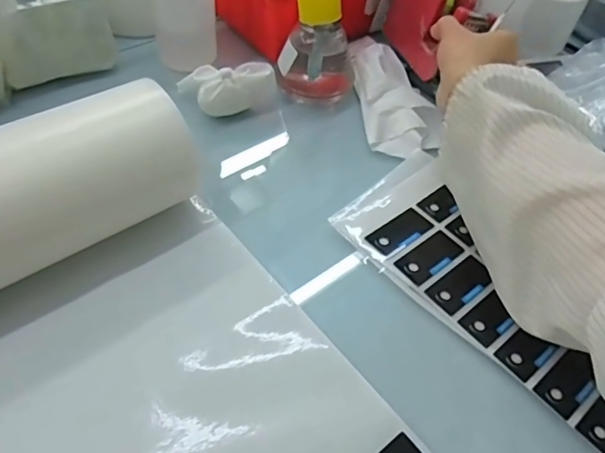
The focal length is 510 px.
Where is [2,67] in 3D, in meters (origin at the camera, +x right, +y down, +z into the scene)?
(-0.276, -0.146, 0.474)

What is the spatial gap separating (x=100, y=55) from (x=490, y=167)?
38.6cm

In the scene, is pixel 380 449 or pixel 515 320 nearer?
pixel 380 449

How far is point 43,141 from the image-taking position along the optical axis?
1.248ft

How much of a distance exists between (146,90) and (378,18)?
0.331 meters

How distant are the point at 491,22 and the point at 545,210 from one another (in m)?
0.246

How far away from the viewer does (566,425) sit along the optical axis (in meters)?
0.336

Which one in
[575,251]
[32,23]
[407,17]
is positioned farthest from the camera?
[407,17]

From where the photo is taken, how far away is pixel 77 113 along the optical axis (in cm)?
38.4

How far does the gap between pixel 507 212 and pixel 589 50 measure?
0.281 meters

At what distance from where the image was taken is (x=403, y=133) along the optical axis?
0.503m

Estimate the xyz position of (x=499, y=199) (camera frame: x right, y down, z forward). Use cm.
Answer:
(13.6, -1.9, 35.5)

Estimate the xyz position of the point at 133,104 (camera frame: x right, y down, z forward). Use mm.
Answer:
(-130, -93, 394)

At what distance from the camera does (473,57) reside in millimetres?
416

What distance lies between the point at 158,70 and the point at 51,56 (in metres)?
0.102

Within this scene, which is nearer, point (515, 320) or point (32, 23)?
point (515, 320)

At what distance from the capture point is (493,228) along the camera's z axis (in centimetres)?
36.7

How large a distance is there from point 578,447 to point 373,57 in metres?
0.391

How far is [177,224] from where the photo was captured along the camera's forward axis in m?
0.429

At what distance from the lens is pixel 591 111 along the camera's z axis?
0.404 m

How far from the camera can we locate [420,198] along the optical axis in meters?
0.455

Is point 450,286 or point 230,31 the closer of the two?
point 450,286

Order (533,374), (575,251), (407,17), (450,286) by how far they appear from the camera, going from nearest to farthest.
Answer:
(575,251)
(533,374)
(450,286)
(407,17)
